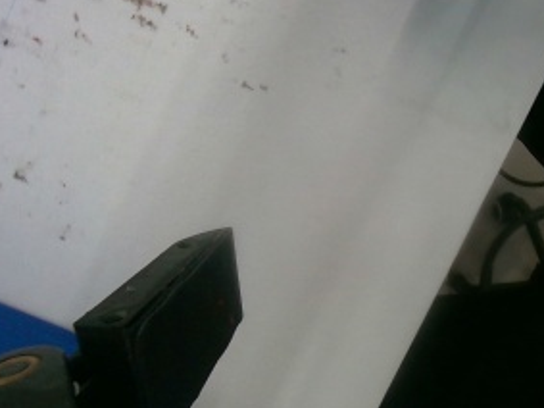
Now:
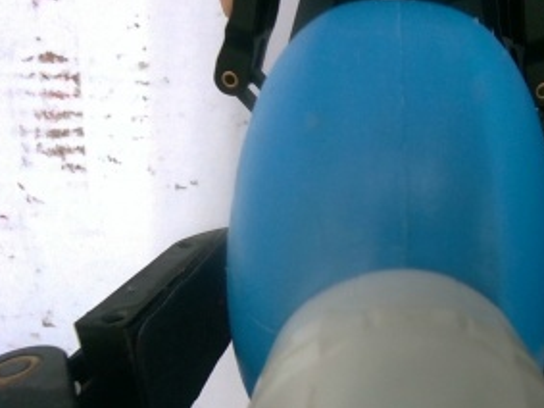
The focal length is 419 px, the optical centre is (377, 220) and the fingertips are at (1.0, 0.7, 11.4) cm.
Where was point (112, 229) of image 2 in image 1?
[152, 102]
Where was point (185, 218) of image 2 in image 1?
[236, 120]
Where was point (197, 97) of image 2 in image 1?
[306, 7]
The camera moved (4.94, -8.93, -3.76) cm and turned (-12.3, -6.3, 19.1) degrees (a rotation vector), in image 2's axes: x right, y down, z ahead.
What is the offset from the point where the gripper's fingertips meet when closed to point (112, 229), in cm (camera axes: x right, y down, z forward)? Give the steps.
Match in image 1: (152, 102)
Lens distortion: small
Corrected for the turn = (152, 102) rotated by (12.3, 6.3, -19.1) degrees = (155, 86)
Parallax in y = 86 − 229 = -143 px
Pixels from centre = 86 − 220 = -134 px
Depth = (focal length × move down − pixels from centre × move ahead) / parallax = (419 × (-8.93) − (-134) × (-3.76)) / (-143) = (-3741.67 − 503.84) / (-143) = -4245.51 / (-143) = 29.7 cm
Right of the camera = (x − centre x) × depth / focal length = (112 − 377) × 29.7 / 419 = -18.8 cm
Down from the camera = (y − centre y) × depth / focal length = (229 − 220) × 29.7 / 419 = 0.6 cm
From the fingertips = (right, down, depth) − fingertips = (-18.8, 0.6, 29.7) − (1.0, 0.7, 11.4) = (-19.8, -0.1, 18.3) cm
Between the fingers? no
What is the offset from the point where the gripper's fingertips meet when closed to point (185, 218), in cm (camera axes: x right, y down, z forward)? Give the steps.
Match in image 1: (236, 120)
Lens distortion: small
Corrected for the turn = (236, 120) rotated by (12.3, 6.3, -19.1) degrees = (237, 73)
Parallax in y = 73 − 218 = -145 px
Pixels from centre = 73 − 220 = -147 px
Depth = (focal length × move down − pixels from centre × move ahead) / parallax = (419 × (-8.93) − (-147) × (-3.76)) / (-145) = (-3741.67 − 552.72) / (-145) = -4294.39 / (-145) = 29.6 cm
Right of the camera = (x − centre x) × depth / focal length = (185 − 377) × 29.6 / 419 = -13.6 cm
Down from the camera = (y − centre y) × depth / focal length = (218 − 220) × 29.6 / 419 = -0.1 cm
From the fingertips = (right, down, depth) − fingertips = (-13.6, -0.1, 29.6) − (1.0, 0.7, 11.4) = (-14.6, -0.8, 18.2) cm
Between the fingers? no
